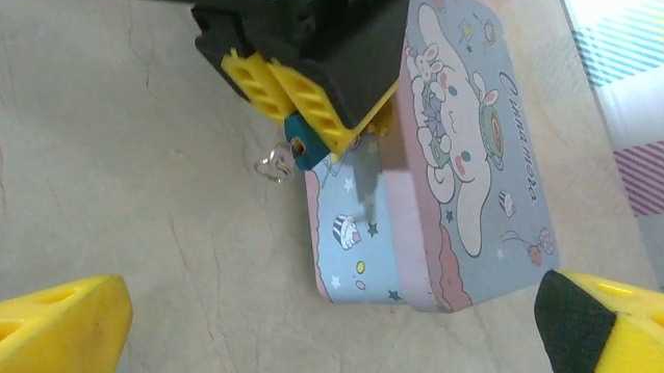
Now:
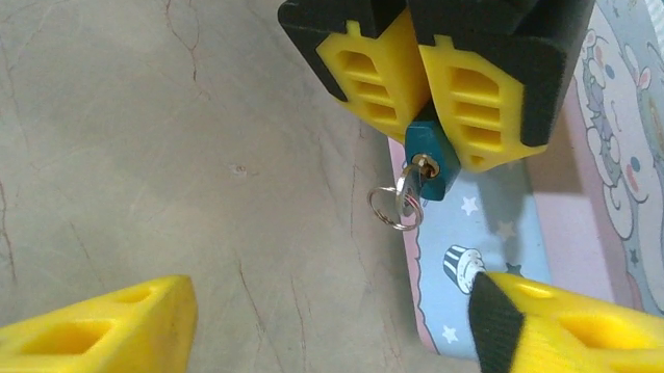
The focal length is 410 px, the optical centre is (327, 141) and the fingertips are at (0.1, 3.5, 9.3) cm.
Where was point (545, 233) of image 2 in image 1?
[389, 199]
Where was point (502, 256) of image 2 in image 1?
[365, 218]
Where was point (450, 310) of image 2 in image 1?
[336, 263]
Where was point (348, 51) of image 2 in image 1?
[238, 67]
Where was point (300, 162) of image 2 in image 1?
[226, 150]
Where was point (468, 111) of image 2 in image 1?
[312, 106]
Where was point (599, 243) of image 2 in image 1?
[417, 203]
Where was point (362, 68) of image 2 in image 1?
[248, 77]
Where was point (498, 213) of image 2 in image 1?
[364, 188]
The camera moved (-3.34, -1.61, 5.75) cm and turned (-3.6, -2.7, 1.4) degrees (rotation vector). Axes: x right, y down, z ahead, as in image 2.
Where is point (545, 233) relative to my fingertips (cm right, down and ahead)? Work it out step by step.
In image 1: (389, 199)
Lens distortion: small
With the camera's turn undone = (389, 199) rotated by (3.6, 2.7, -1.4) degrees = (410, 172)
Shift in x = 410 - 545 = -135 px
Pixels from centre = 410 - 327 = 83 px
Depth = (focal length * move right - pixels from centre * move ahead) / shift = (410 * (-3.34) - 83 * 5.75) / (-135) = (-1369.4 - 477.25) / (-135) = -1846.65 / (-135) = 13.7 cm
Right of the camera = (x - centre x) * depth / focal length = (545 - 327) * 13.7 / 410 = 7.3 cm
Down from the camera = (y - centre y) * depth / focal length = (233 - 141) * 13.7 / 410 = 3.1 cm
From the fingertips = (right, down, depth) - fingertips = (7.3, 3.1, 13.7) - (0.1, 3.5, 9.3) = (7.2, -0.4, 4.4) cm
If I closed now, would that point be between the fingertips? no
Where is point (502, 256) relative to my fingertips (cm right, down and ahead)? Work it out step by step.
In image 1: (365, 218)
Lens distortion: small
With the camera's turn undone = (365, 218) rotated by (3.6, 2.7, -1.4) degrees = (386, 191)
Shift in x = 386 - 502 = -116 px
Pixels from centre = 386 - 327 = 59 px
Depth = (focal length * move right - pixels from centre * move ahead) / shift = (410 * (-3.34) - 59 * 5.75) / (-116) = (-1369.4 - 339.25) / (-116) = -1708.65 / (-116) = 14.7 cm
Right of the camera = (x - centre x) * depth / focal length = (502 - 327) * 14.7 / 410 = 6.3 cm
Down from the camera = (y - centre y) * depth / focal length = (256 - 141) * 14.7 / 410 = 4.1 cm
From the fingertips = (right, down, depth) - fingertips = (6.3, 4.1, 14.7) - (0.1, 3.5, 9.3) = (6.2, 0.6, 5.4) cm
If I closed now, would that point be between the fingertips? no
